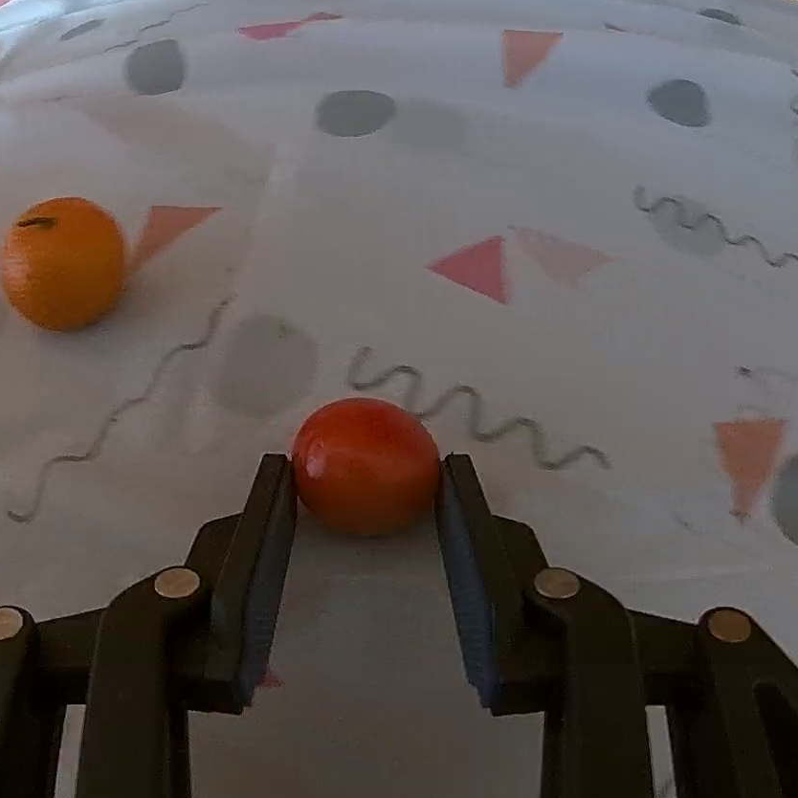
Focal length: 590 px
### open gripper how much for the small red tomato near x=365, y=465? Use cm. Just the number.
2.9

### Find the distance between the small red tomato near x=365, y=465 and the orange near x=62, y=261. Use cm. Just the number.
9.8

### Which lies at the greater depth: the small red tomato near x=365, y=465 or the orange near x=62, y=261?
orange

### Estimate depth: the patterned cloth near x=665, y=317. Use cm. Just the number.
15.6

